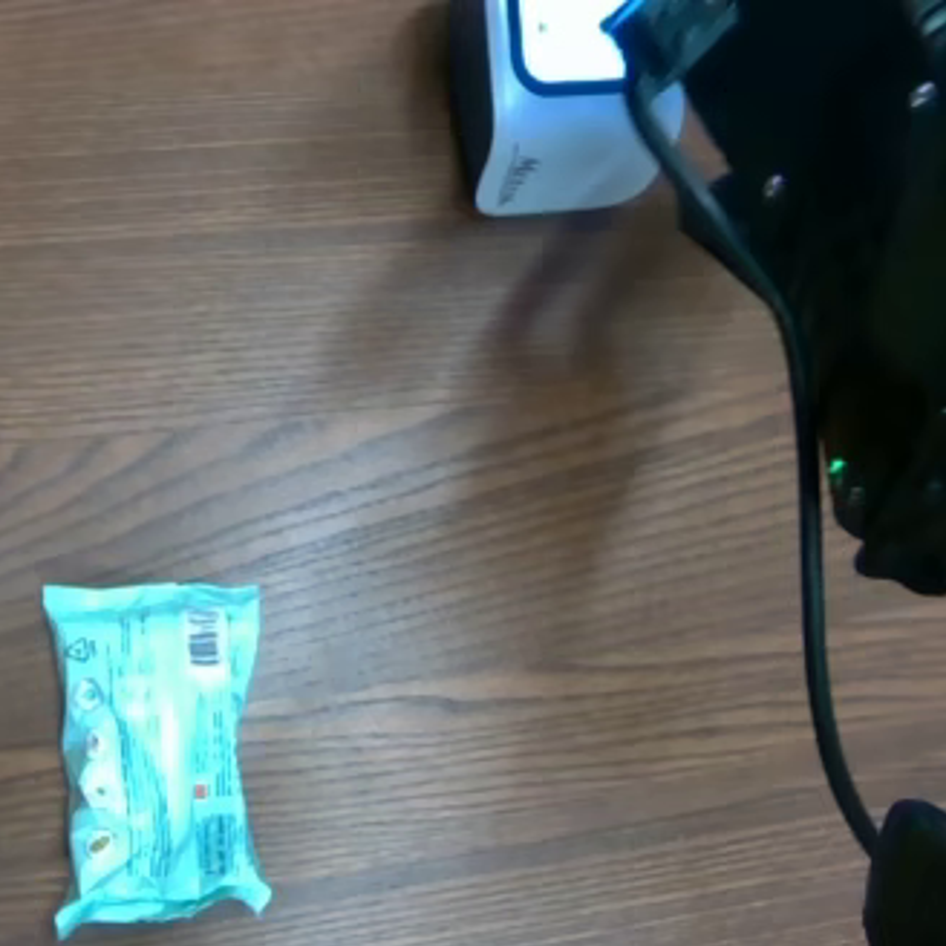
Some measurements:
Straight-line range from the fingertips to the packet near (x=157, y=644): 28.8 cm.
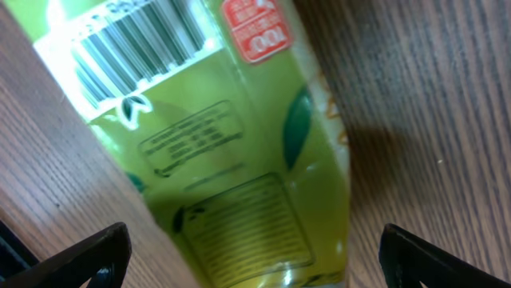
Straight-line range from the fingertips to the barcode: 7.2 cm.
